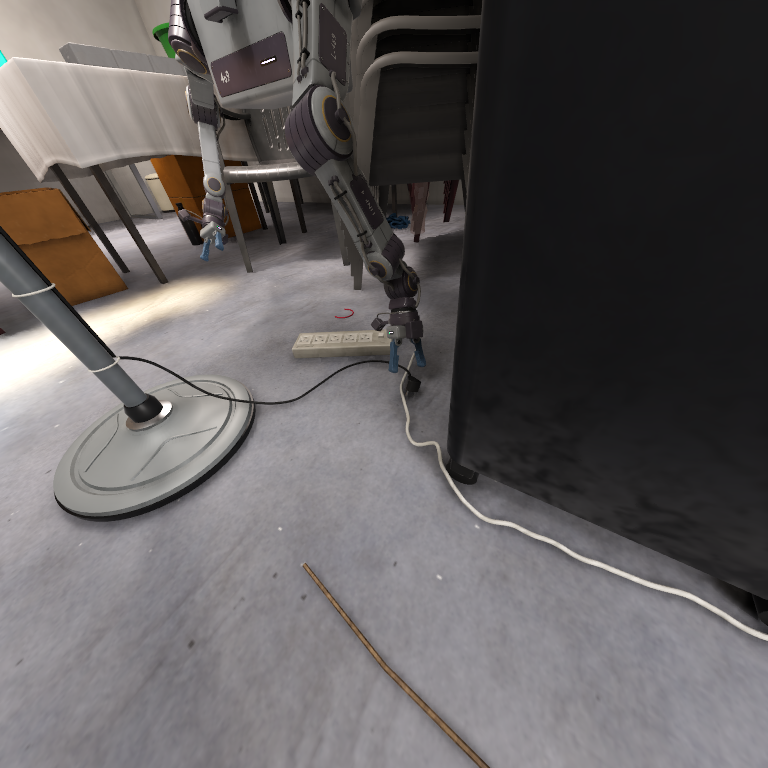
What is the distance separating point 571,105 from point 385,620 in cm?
51.3

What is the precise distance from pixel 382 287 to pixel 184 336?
2.549 feet

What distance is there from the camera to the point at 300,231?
2110 millimetres

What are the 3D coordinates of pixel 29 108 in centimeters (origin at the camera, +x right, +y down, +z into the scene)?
(-124.6, -96.8, 95.3)

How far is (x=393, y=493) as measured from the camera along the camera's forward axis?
1.579 feet

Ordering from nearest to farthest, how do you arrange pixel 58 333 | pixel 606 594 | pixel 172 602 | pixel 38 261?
pixel 606 594, pixel 172 602, pixel 58 333, pixel 38 261

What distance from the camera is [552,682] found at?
304 millimetres

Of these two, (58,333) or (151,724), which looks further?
(58,333)

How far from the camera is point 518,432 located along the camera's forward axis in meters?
0.311

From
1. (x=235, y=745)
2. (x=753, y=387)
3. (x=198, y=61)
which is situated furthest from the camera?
(x=198, y=61)

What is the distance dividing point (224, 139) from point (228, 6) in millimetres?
1201

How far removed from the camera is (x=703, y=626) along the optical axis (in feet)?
1.080

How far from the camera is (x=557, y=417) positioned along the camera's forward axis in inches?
10.70

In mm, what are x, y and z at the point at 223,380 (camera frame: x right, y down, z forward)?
(-420, -9, 710)

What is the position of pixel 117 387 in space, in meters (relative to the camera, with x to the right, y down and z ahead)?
(-0.494, 0.006, 0.503)

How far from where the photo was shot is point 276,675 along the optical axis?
1.061ft

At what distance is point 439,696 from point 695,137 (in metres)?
0.507

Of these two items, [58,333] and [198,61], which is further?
[198,61]

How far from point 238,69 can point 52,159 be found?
3.845 ft

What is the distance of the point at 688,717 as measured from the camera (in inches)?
11.04

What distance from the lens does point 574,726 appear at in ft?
0.922

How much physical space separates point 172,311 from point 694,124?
1.460 meters

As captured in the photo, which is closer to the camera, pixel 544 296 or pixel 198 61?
pixel 544 296
